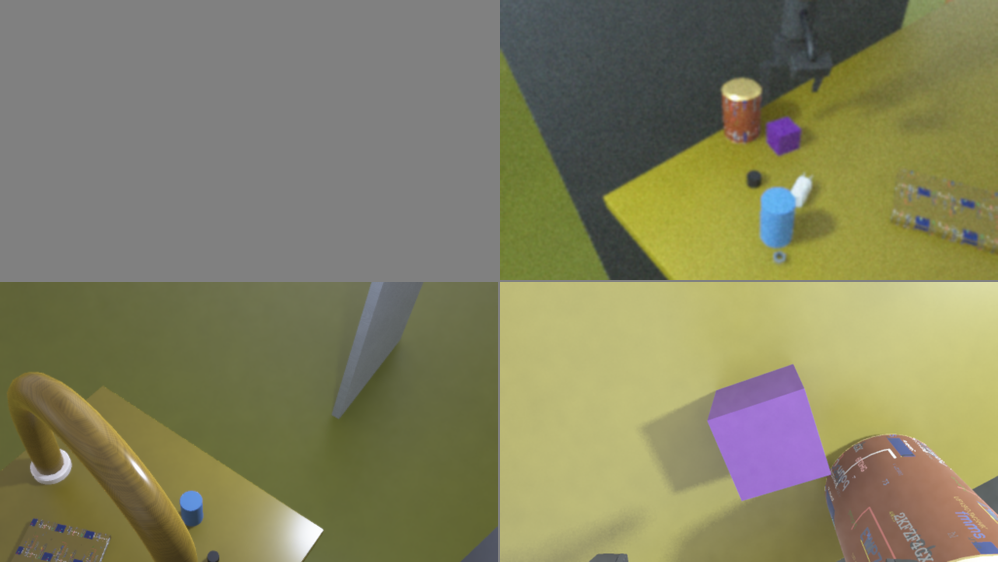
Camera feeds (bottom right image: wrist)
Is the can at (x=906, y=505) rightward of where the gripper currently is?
yep
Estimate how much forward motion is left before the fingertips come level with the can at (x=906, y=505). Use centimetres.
4.8 cm forward.
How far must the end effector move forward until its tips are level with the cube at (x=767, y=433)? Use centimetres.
Estimated 7.1 cm.
